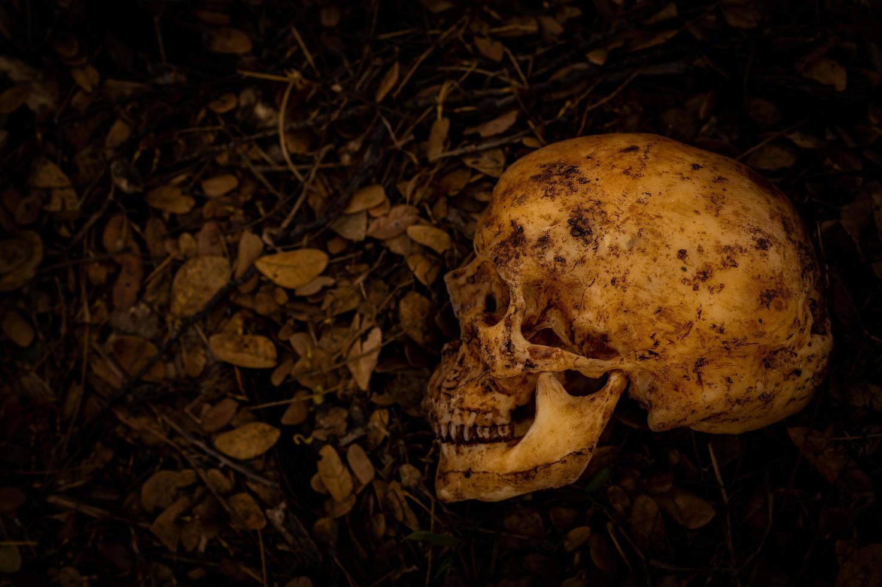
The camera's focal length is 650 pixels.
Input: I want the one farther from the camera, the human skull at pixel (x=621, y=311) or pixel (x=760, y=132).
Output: Of the human skull at pixel (x=621, y=311) and pixel (x=760, y=132), the one farther from the camera is pixel (x=760, y=132).
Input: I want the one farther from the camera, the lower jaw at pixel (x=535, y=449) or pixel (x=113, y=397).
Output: Of the lower jaw at pixel (x=535, y=449) and pixel (x=113, y=397), the one farther from the camera is pixel (x=113, y=397).
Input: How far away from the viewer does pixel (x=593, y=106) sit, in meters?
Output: Looking through the camera, pixel (x=593, y=106) is about 0.375 m away.
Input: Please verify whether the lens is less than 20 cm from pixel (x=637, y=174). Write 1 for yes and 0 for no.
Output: 0
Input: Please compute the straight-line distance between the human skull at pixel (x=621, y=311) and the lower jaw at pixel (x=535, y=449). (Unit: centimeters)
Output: The distance of the human skull at pixel (x=621, y=311) from the lower jaw at pixel (x=535, y=449) is about 7.4 cm.
